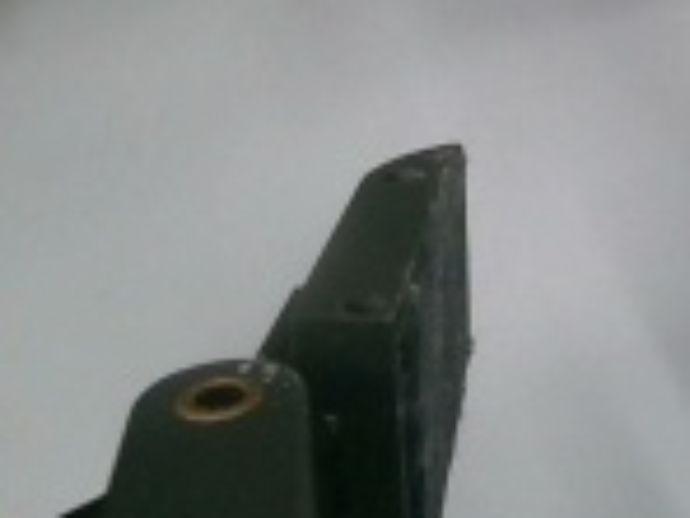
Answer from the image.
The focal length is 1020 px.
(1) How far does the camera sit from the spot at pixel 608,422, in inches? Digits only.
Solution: 7.9
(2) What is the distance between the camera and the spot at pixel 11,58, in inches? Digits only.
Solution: 14.2
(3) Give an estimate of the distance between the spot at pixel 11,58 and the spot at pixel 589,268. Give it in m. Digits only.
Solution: 0.222
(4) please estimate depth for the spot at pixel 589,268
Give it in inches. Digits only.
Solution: 8.8
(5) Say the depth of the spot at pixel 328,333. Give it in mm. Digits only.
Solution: 78
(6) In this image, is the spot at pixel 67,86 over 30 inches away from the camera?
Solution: No
